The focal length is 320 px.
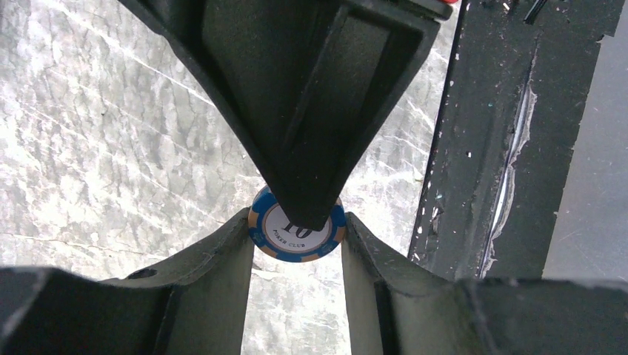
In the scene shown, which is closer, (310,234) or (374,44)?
(374,44)

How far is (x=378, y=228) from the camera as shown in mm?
266

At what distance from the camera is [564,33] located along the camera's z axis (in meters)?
0.25

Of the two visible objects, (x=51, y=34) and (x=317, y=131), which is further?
(x=51, y=34)

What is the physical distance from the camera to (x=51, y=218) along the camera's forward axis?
0.819ft

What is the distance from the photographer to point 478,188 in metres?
0.27

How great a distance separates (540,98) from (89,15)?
1.160 feet

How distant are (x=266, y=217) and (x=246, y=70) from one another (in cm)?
6.1

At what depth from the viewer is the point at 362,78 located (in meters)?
0.08

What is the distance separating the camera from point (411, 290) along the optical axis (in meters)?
0.06

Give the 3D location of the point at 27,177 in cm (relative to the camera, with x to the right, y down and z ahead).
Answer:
(-22.1, -0.2, 24.5)

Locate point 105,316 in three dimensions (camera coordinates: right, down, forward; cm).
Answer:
(-2.9, 1.9, 4.4)

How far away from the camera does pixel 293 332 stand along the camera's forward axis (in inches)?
10.75

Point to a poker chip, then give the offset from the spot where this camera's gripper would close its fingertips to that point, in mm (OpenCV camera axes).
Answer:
[296, 240], offset (-1, 7, -19)

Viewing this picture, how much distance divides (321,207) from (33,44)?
265mm

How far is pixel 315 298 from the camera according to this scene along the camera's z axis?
270mm

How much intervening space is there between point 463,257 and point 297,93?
9.63 inches

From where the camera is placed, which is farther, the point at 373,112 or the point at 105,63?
the point at 105,63
